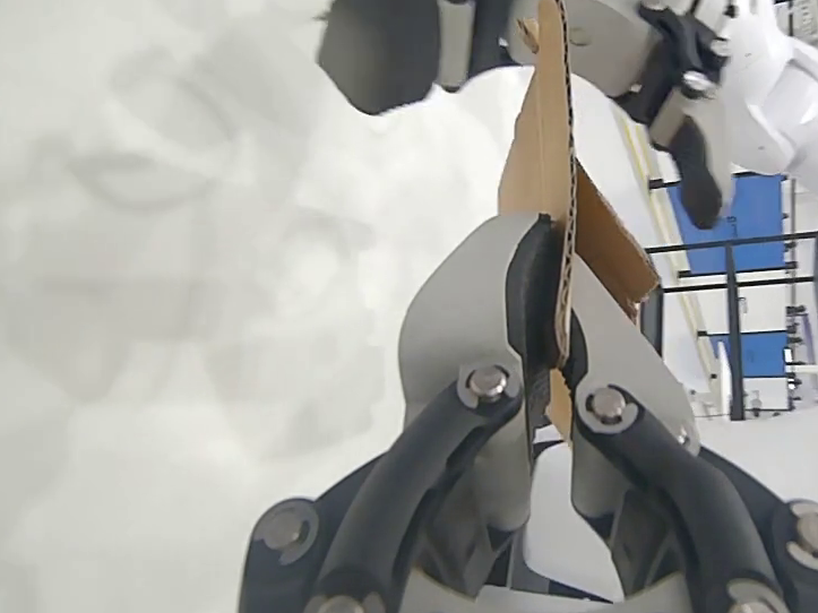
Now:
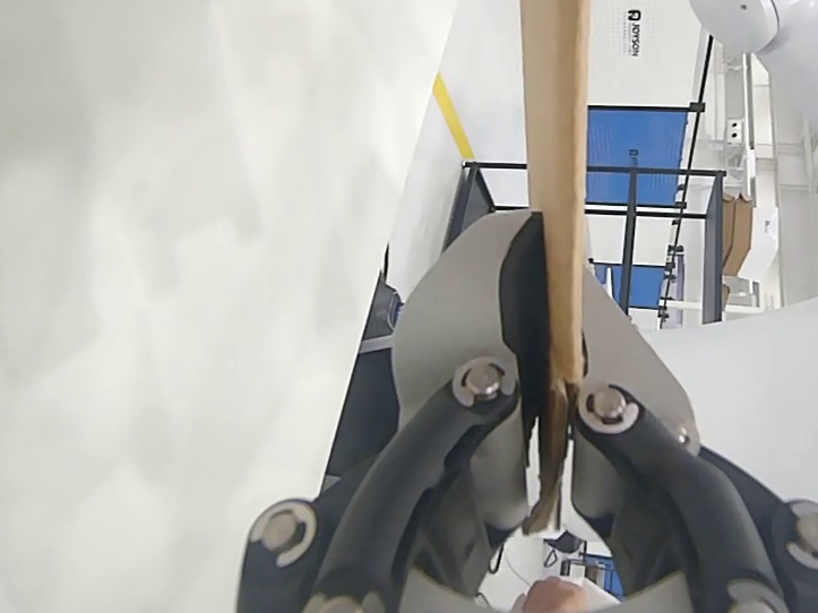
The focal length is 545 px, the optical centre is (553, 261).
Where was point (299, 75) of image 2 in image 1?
[387, 257]
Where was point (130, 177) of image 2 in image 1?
[270, 369]
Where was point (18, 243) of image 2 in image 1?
[200, 433]
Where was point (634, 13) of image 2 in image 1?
hidden
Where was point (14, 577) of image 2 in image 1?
out of view
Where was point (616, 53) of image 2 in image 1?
hidden
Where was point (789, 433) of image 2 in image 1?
out of view
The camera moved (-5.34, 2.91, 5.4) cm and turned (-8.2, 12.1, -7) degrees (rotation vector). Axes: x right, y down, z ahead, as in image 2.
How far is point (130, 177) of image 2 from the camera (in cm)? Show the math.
In image 1: (270, 369)
Lens distortion: too large to triangulate
Depth ≈ 20.3 cm
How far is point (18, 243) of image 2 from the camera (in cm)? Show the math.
In image 1: (200, 433)
Lens distortion: too large to triangulate
Depth ≈ 16.3 cm
